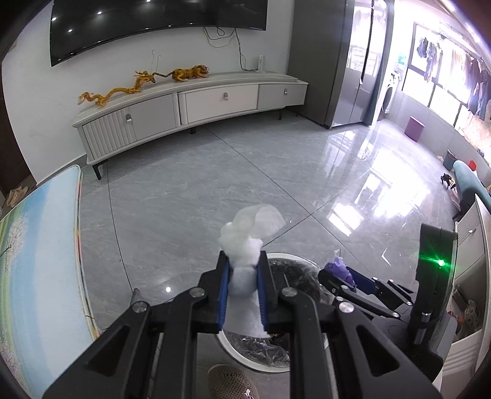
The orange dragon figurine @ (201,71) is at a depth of 1.008 m.
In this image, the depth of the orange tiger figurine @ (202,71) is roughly 1.010 m.
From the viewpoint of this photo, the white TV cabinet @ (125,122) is 0.829 m away.
